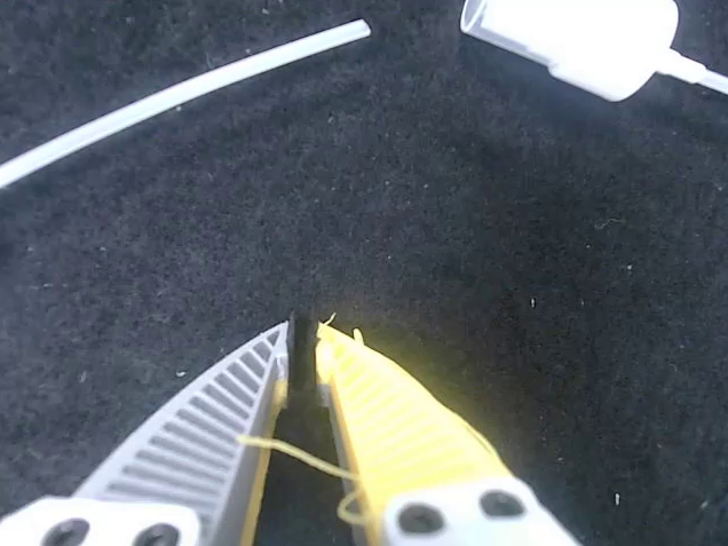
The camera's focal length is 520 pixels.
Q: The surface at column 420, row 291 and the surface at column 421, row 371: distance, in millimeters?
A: 20 millimeters.
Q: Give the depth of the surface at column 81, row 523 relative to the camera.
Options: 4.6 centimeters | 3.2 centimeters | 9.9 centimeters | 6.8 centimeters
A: 6.8 centimeters
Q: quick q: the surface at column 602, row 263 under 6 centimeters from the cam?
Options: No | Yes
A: No
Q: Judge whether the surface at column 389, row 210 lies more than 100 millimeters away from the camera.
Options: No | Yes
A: Yes
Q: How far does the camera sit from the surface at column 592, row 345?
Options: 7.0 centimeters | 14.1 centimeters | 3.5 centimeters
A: 14.1 centimeters
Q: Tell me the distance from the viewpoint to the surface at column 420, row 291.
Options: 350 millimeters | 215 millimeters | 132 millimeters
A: 132 millimeters
